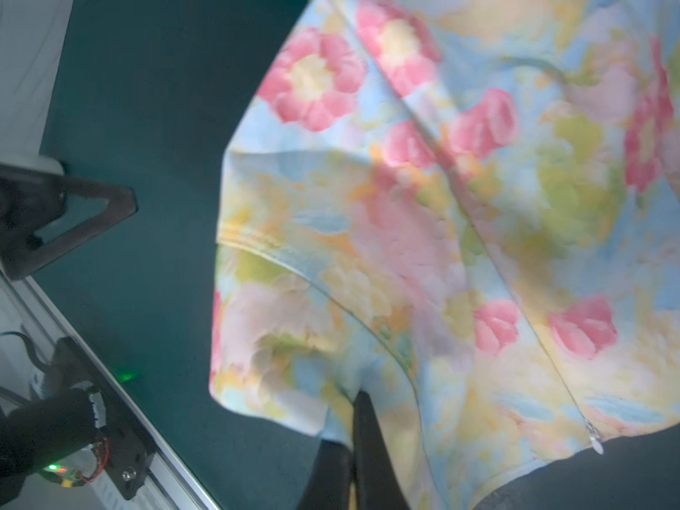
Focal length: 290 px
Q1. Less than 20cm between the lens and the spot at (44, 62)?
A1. No.

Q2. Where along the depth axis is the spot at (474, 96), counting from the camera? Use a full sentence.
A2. In camera coordinates, the spot at (474, 96) has a depth of 13.9cm.

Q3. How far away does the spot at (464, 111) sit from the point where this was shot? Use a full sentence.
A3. Measured from the camera, the spot at (464, 111) is 13.9cm away.

